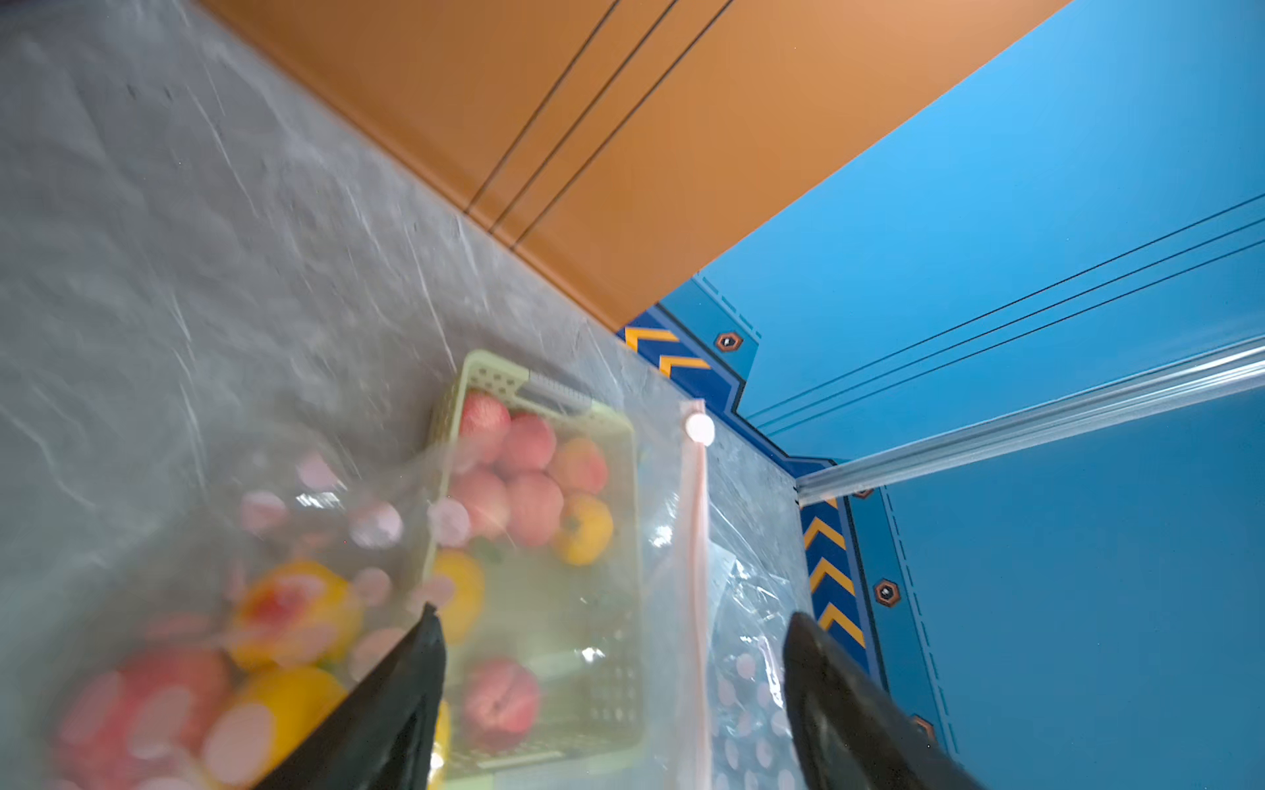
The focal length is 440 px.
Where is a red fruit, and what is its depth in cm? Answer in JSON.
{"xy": [503, 689], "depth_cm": 33.4}
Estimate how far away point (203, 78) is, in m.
0.400
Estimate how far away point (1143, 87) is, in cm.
41.5
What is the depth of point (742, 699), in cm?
59.3
